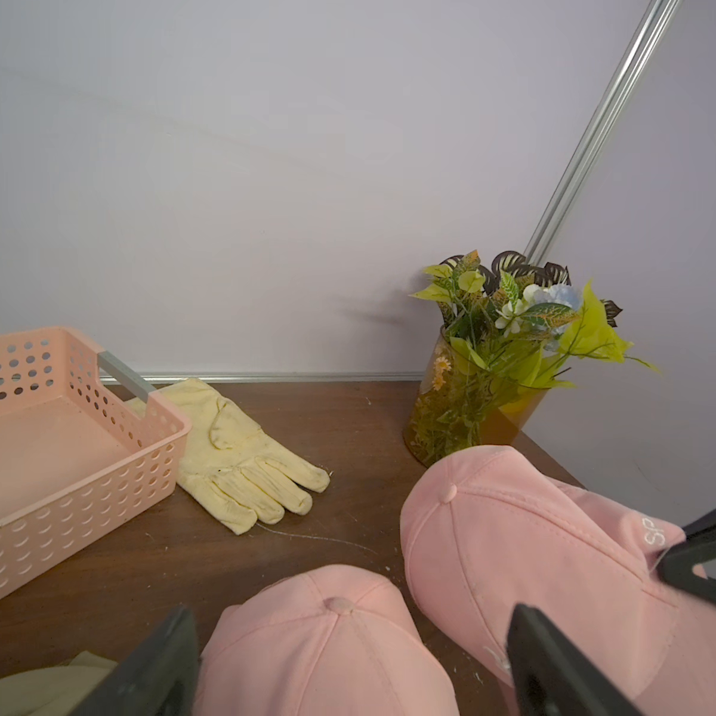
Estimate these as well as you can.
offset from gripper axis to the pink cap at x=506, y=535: 3.7 inches to the right; 3.6 inches down
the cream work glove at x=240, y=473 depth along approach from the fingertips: 11.4 inches
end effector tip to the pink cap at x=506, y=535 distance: 6.8 inches
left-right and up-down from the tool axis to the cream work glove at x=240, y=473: 4.5 inches to the left; 7.4 inches down
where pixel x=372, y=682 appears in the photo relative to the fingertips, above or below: below
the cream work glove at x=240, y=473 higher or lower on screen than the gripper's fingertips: higher
